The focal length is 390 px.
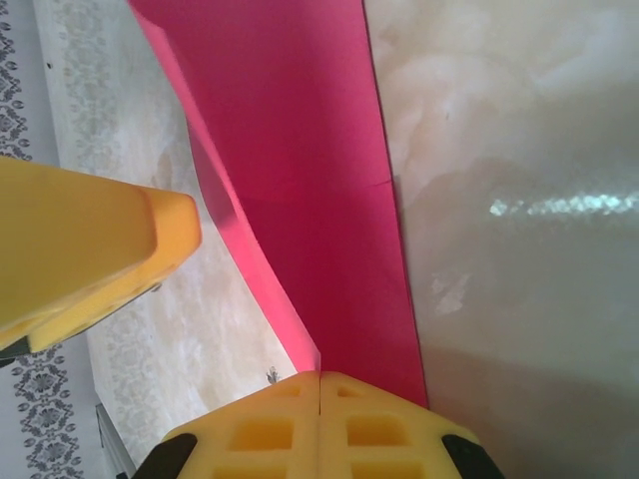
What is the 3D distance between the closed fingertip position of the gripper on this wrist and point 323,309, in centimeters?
2.0

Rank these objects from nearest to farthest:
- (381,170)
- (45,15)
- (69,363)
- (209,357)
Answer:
(381,170), (209,357), (45,15), (69,363)

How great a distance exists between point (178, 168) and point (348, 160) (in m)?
0.127

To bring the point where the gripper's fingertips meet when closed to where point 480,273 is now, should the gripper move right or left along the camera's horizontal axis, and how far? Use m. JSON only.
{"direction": "right", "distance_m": 0.029}

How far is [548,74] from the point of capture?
0.059 metres

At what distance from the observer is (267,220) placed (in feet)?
0.307

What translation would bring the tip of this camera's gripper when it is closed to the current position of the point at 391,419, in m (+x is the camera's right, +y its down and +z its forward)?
(0.012, -0.004, -0.024)

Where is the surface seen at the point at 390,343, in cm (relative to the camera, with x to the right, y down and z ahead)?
(1.6, 2.3, 8.8)

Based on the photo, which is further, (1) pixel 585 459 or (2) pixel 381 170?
(2) pixel 381 170

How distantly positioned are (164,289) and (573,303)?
0.222 meters

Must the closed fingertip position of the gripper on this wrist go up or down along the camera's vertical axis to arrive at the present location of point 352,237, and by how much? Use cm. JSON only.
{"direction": "up", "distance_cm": 3.7}

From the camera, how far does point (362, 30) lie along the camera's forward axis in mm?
84

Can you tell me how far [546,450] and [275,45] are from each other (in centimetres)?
9.5

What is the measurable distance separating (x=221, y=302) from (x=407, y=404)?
0.113m

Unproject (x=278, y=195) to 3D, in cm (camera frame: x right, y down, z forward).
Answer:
(-1.0, -1.1, 9.2)

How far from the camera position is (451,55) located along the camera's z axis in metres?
0.071

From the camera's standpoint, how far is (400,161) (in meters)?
0.083

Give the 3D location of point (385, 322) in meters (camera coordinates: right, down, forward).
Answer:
(0.015, 0.018, 0.089)

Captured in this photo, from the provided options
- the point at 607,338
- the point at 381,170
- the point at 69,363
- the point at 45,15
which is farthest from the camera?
the point at 69,363

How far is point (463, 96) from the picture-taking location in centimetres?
7.0

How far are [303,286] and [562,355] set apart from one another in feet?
0.179

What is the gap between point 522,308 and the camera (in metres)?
0.067

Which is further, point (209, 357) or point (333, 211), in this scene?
point (209, 357)

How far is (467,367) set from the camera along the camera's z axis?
0.252 ft

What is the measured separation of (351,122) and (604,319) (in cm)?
5.9

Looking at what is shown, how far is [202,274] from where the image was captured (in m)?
0.184

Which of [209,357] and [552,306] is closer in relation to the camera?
[552,306]
